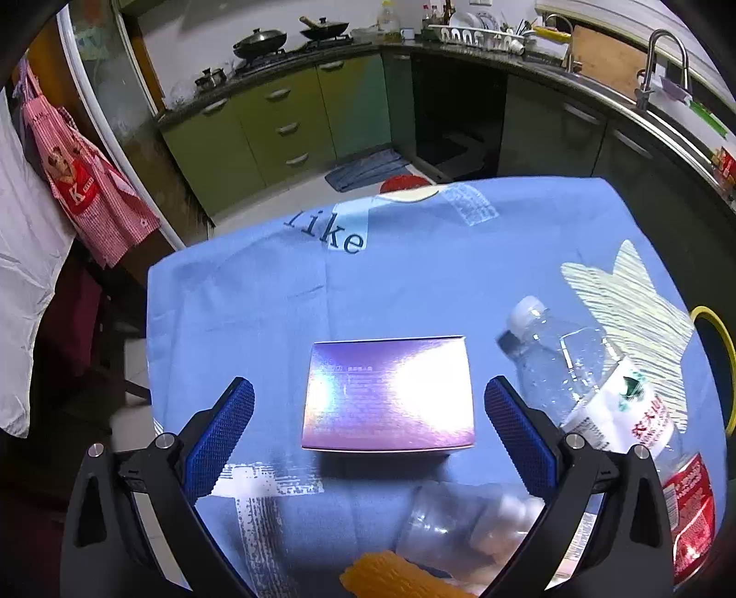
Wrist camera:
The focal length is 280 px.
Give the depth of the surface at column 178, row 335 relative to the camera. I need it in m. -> It's roughly 0.252 metres from the lens.
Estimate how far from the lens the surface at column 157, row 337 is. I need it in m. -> The camera is 0.259 metres from the surface at column 157, row 337.
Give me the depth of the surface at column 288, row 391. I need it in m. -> 0.208 metres from the camera.
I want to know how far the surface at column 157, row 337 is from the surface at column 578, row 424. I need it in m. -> My estimate is 0.395 metres.
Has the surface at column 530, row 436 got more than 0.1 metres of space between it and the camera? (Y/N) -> N
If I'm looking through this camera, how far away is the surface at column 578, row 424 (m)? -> Roughly 0.127 metres from the viewpoint.
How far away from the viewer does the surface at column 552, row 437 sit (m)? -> 0.064 metres, roughly.
